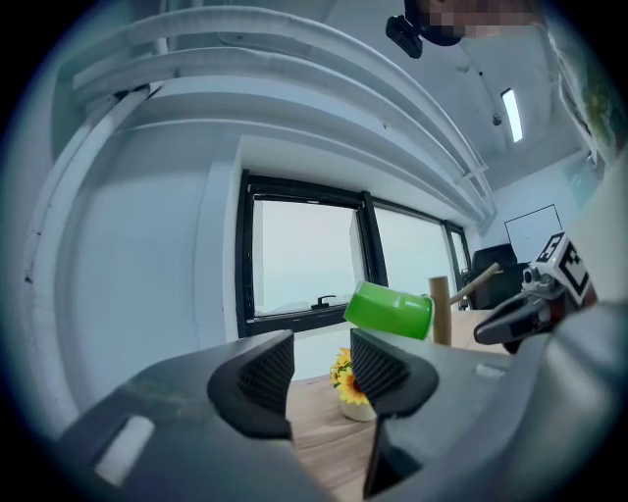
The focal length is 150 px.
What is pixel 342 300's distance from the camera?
93.9 cm

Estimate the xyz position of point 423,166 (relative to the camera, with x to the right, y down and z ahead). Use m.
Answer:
(0.966, -0.789, 1.044)

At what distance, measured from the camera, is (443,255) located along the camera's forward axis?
1.570 m

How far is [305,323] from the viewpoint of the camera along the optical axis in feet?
2.501

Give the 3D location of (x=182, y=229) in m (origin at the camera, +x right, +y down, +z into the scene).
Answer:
(-0.449, -0.080, 0.394)

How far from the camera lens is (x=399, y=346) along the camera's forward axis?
73mm

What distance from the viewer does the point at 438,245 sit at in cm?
156.4

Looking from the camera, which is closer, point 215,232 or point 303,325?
point 215,232

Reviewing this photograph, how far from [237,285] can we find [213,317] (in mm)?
279

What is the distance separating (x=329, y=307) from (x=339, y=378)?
0.625 metres

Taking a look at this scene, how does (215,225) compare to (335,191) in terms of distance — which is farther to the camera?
(335,191)

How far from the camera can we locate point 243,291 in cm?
65.5

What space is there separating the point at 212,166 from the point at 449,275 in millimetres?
2523

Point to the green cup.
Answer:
(389, 310)

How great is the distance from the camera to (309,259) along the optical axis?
911 millimetres

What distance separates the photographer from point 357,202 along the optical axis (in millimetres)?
1066

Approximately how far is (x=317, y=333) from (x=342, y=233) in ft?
2.250

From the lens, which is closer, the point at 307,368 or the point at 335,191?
the point at 307,368
